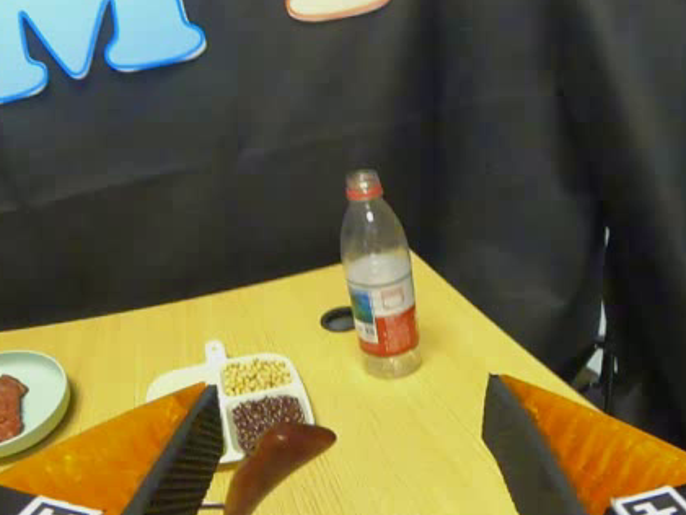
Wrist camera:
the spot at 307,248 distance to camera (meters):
0.866
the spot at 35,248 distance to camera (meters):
0.746
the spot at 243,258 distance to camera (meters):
0.845
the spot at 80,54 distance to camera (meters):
0.658
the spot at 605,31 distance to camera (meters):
0.604
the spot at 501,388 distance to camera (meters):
0.146
